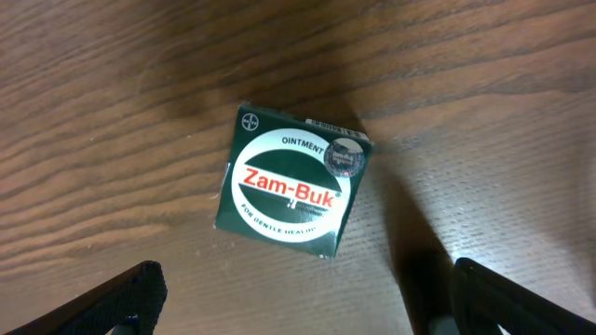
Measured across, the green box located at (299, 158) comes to 0.060m.
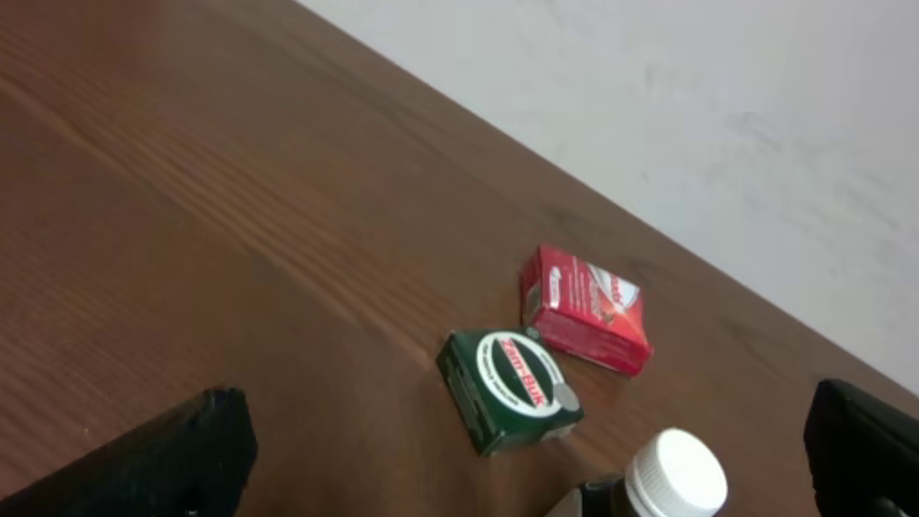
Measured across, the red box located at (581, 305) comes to 0.093m.
